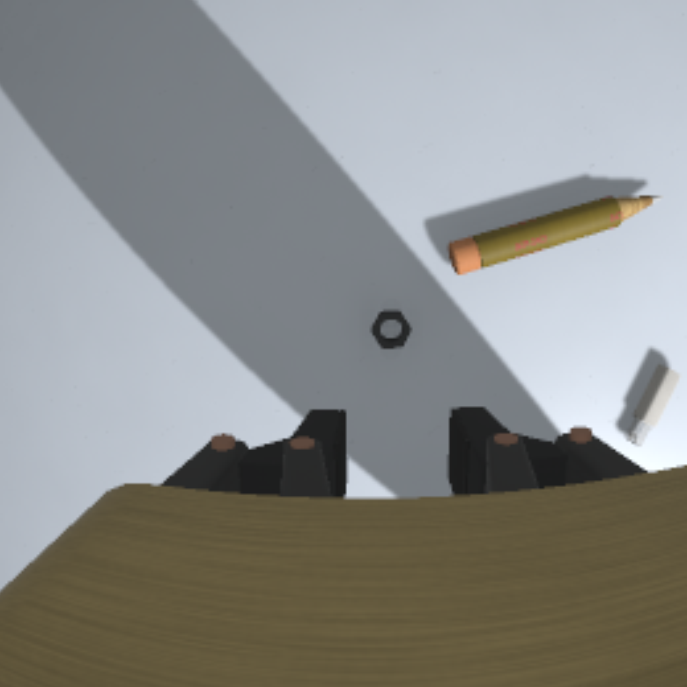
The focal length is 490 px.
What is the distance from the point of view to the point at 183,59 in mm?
249

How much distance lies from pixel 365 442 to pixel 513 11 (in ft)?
0.900

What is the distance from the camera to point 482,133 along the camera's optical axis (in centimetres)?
24.9

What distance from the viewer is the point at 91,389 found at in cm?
29.4

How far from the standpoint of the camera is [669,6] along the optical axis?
219mm

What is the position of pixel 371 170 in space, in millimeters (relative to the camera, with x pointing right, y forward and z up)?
(15, 257, 94)

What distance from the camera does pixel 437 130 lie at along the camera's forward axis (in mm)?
250

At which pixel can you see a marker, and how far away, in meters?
(542, 231), 0.240 meters

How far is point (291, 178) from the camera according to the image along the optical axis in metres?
0.260

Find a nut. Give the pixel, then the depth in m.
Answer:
(389,342), 0.265 m

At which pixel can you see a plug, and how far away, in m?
[651,405], 0.262 m

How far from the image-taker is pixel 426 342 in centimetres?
27.5

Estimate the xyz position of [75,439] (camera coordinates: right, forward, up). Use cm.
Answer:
(-18.4, 30.3, -7.2)

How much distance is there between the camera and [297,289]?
0.895ft

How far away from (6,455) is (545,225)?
1.322 ft
